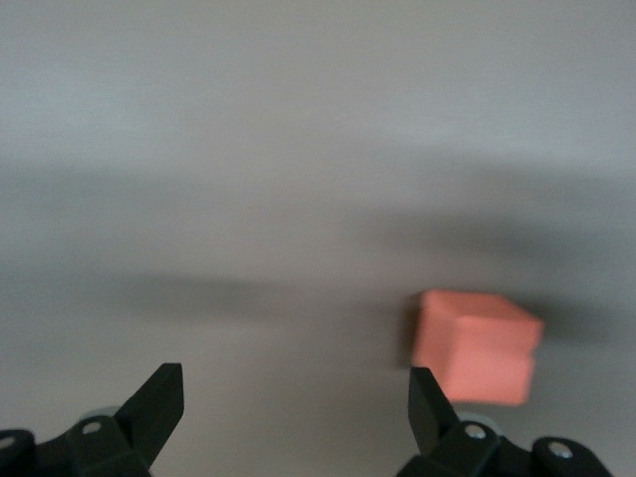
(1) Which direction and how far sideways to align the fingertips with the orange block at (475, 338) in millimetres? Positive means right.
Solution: 112
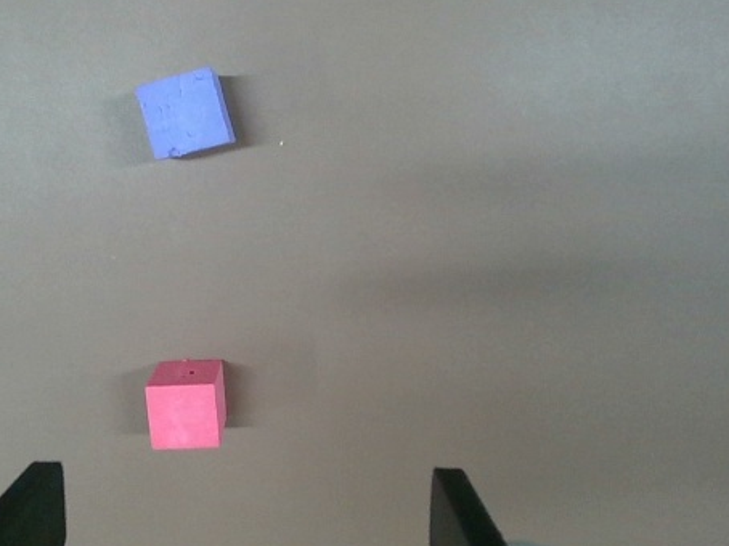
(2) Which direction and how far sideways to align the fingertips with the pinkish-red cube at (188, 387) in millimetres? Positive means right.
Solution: -75
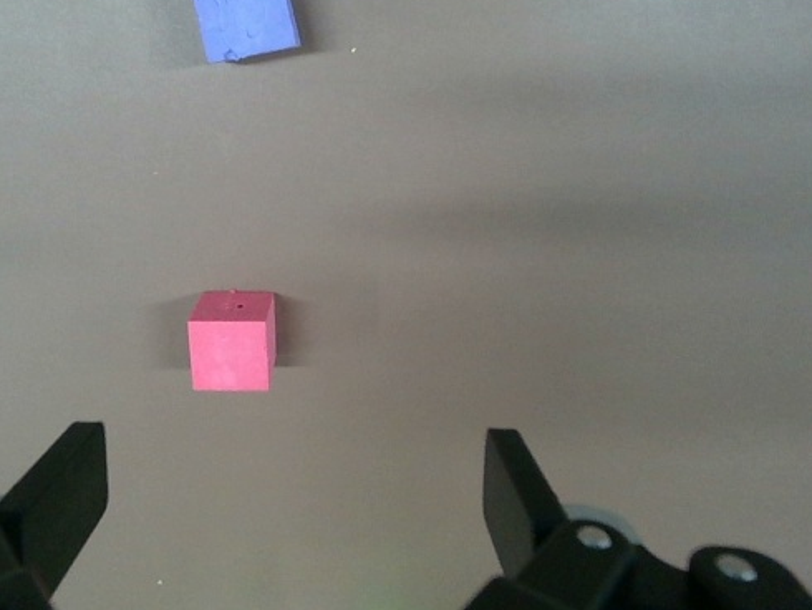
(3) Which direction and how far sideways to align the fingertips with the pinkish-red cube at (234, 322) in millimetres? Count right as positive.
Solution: -68
